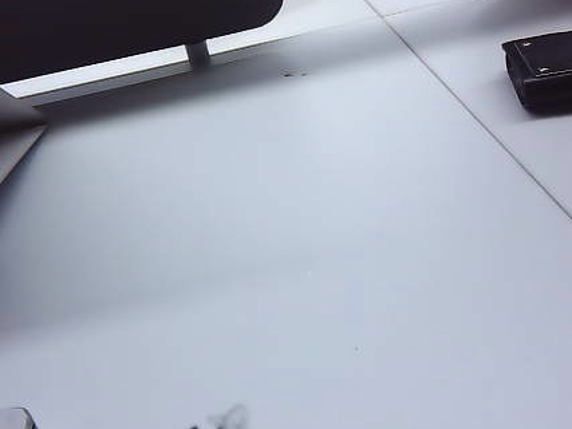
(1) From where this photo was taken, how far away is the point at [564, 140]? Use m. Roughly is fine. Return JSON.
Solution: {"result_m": 0.40}
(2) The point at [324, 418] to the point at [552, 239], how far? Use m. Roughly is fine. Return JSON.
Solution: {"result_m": 0.16}
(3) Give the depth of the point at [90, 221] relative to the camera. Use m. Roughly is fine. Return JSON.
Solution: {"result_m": 0.42}
